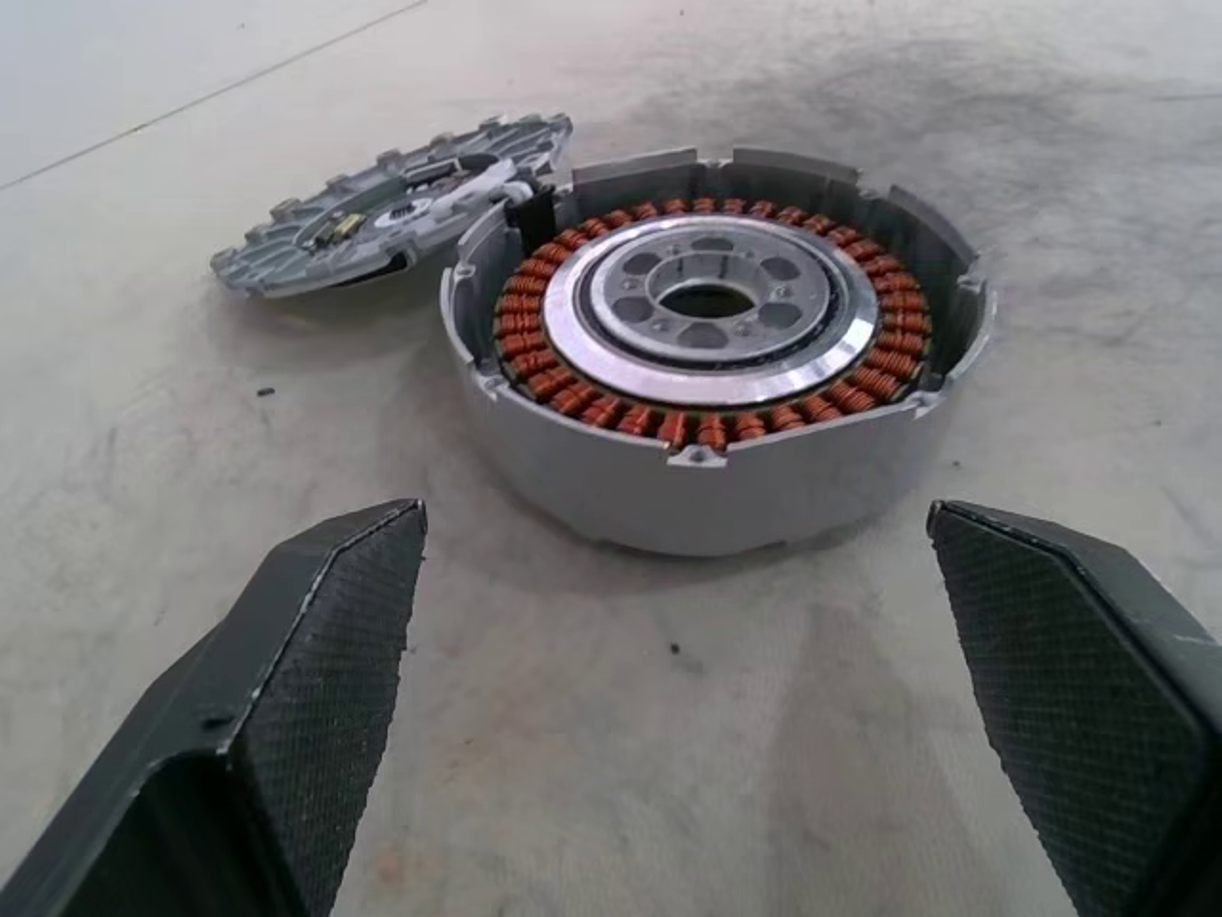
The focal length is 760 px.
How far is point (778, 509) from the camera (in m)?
0.109
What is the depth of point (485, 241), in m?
0.147
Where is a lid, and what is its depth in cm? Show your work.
Pixel: (375, 220)
Edges: (233, 288), (572, 125)
Apparent span = √((572 - 233)² + (288 - 125)²) = 376 px
True span ≈ 8.9 cm
Depth = focal length × true span / apparent span = 760 × 8.9 / 376 = 18.0 cm
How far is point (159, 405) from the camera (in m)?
0.149
